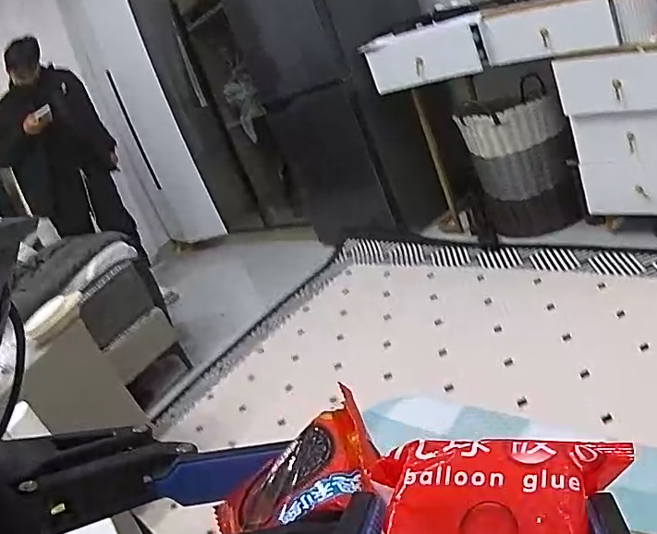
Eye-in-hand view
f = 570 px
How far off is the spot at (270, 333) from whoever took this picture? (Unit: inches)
I'd estimate 85.5 in.
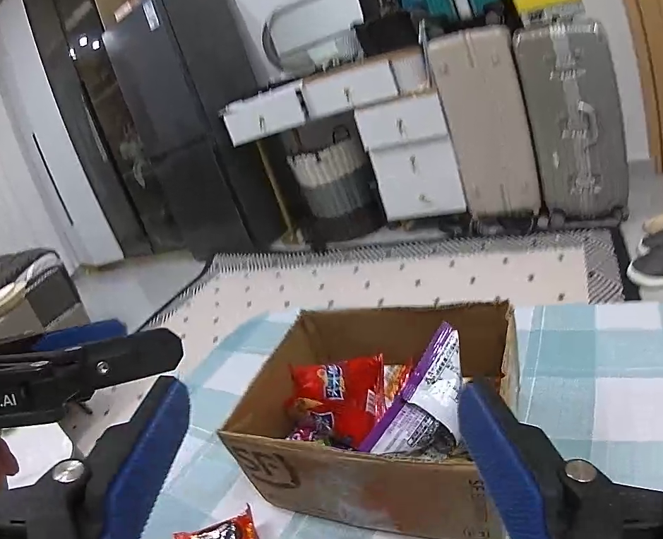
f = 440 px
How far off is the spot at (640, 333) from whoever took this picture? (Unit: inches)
I'd estimate 15.2 in.
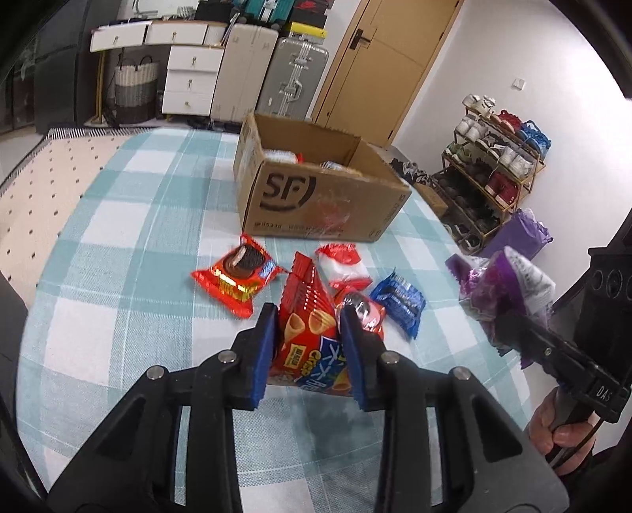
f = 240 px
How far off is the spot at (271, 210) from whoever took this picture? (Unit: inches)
I'd estimate 12.0 in.
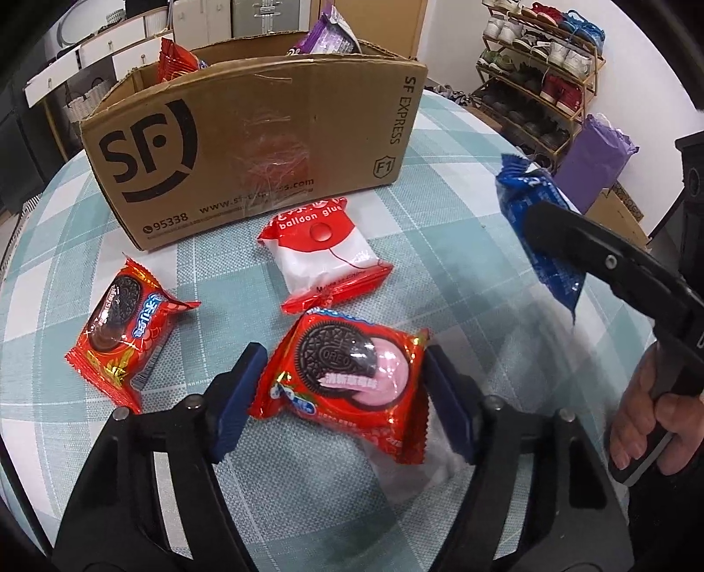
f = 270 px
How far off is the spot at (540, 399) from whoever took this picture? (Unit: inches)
I'd estimate 4.9 in.
